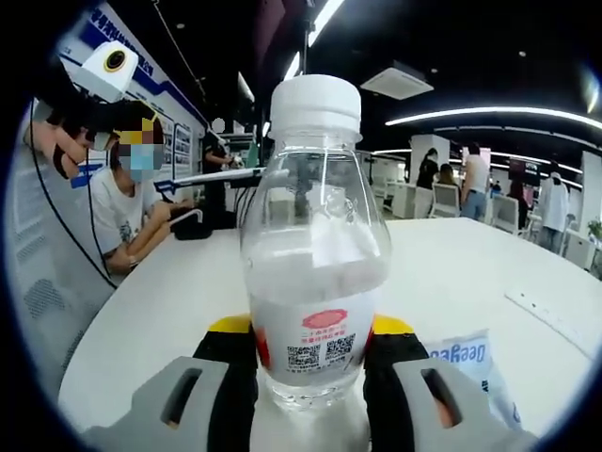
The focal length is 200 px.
Prompt: camera to the surface at column 399, row 250 distance pls
In cm, please.
Response: 37.6cm.

Prompt: Length of the straight line joining the surface at column 450, row 240 and the surface at column 399, row 250 (cm)?
Response: 19.7cm.

Prompt: Please tell me the depth of the surface at column 457, row 352 as seen from the camera. In cm, please.
Response: 10.4cm.

Prompt: In this picture, how far from the camera is the surface at column 362, row 278 (cm)?
Response: 6.2cm.

